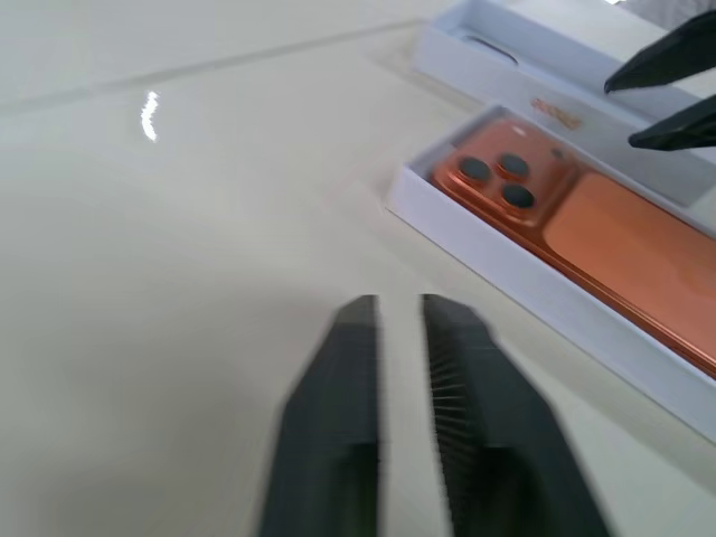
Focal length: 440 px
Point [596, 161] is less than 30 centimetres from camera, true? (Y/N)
Y.

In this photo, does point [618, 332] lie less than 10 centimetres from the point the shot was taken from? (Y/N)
N.

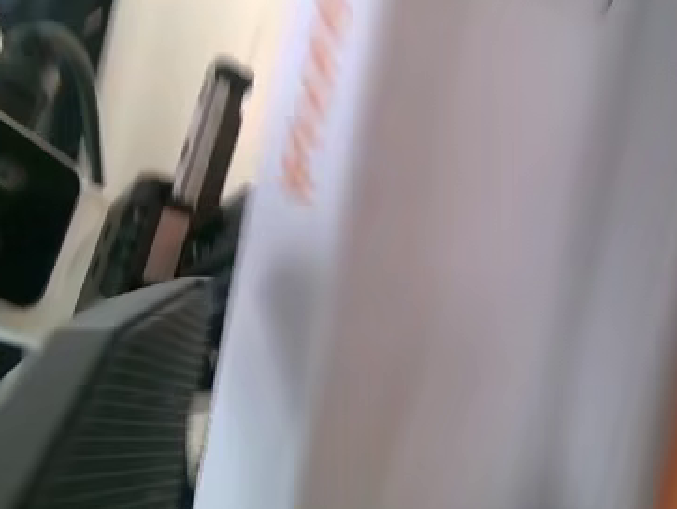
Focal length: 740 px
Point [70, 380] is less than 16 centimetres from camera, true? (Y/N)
Y.

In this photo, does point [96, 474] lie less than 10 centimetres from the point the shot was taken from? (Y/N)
Y.

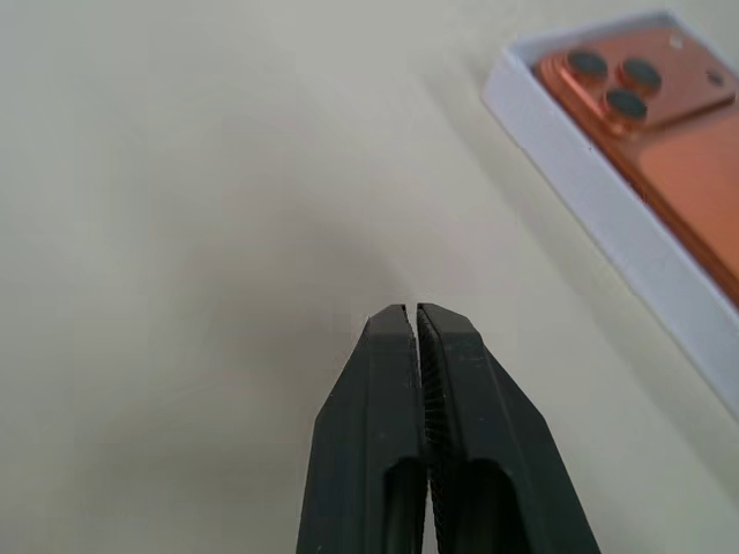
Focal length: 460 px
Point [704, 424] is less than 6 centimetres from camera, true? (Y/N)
N.

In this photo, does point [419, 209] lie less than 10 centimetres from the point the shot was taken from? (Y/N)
N.

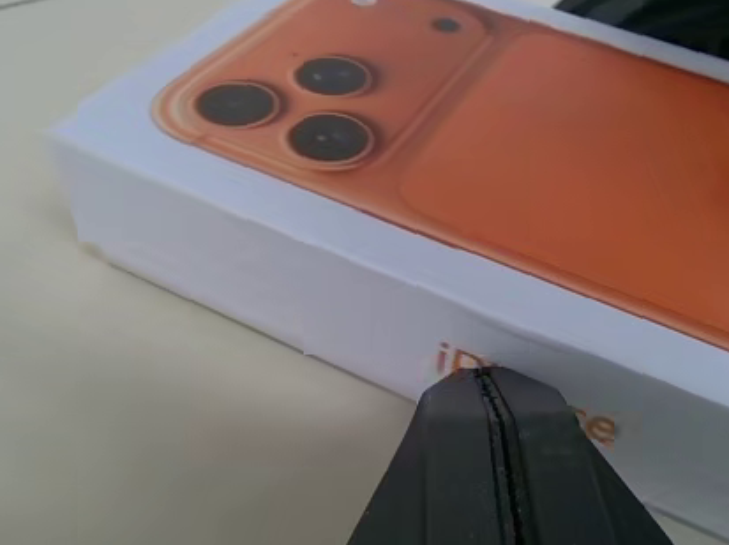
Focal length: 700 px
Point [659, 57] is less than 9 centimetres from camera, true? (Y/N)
N.

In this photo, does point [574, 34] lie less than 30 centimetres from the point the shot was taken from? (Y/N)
Y.

